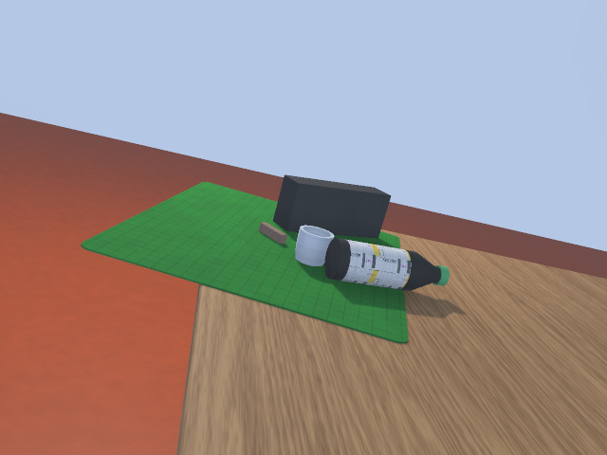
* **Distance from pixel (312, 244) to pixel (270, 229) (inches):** 4.6 in
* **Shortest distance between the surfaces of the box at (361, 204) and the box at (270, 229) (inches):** 1.9 in
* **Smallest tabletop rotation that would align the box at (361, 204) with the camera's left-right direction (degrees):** 31 degrees
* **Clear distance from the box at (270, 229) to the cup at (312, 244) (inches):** 1.7 in
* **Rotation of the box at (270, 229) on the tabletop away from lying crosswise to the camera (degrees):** 49 degrees
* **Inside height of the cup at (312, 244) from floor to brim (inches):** 1.7 in
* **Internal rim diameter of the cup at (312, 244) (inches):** 1.8 in
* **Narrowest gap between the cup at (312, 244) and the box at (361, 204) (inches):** 4.3 in
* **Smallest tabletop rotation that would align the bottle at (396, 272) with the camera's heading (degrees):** 71 degrees
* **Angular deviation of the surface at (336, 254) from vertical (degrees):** 0 degrees
